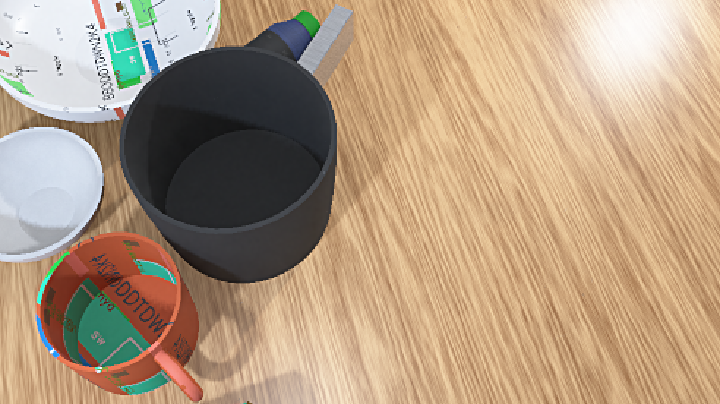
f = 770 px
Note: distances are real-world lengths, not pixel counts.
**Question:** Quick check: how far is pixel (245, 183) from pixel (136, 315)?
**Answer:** about 0.129 m

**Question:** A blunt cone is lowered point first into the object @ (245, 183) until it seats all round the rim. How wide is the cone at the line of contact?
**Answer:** about 0.140 m

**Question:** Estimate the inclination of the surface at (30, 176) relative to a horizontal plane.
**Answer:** about 39°

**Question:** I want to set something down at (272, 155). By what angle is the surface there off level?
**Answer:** about 0°

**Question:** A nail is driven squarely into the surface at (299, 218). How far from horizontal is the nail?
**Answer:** about 1°

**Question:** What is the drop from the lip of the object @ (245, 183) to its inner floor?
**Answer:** about 0.104 m

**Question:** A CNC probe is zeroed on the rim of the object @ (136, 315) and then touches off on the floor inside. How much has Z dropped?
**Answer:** about 0.072 m

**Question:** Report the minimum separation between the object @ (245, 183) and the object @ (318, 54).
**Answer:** about 0.029 m

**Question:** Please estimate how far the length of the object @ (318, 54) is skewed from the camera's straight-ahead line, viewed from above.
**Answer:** about 26°

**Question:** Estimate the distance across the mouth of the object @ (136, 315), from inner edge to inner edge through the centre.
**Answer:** about 0.088 m

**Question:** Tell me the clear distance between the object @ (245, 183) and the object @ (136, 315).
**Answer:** about 0.008 m

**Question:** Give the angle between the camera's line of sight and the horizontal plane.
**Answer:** about 65°

